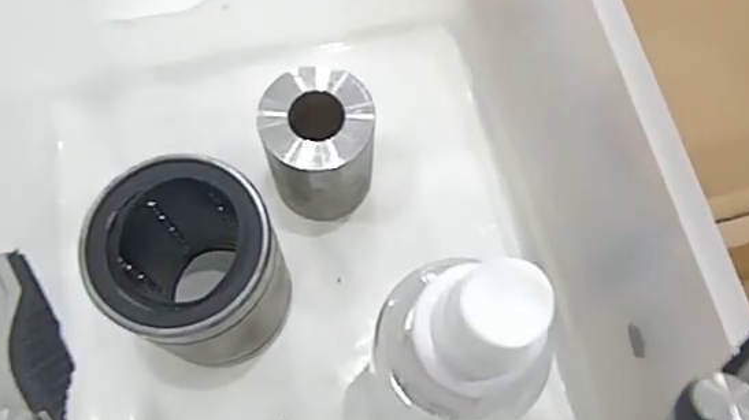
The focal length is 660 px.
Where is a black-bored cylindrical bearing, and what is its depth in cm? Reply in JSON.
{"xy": [184, 261], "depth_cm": 22.7}
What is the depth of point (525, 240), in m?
0.251
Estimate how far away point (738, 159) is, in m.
0.263
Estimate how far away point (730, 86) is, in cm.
27.5
